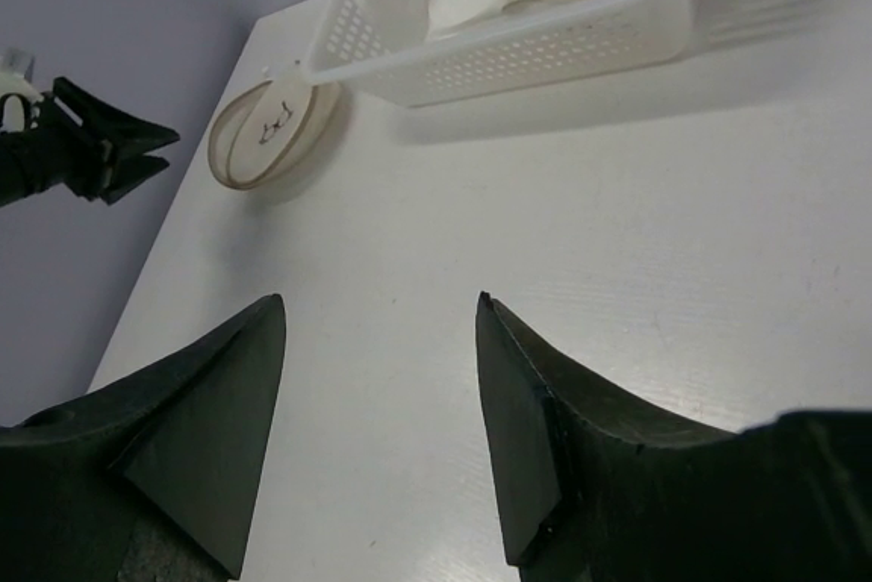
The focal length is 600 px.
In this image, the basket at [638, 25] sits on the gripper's right.
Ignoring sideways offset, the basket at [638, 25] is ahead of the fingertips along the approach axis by 25.4 cm.
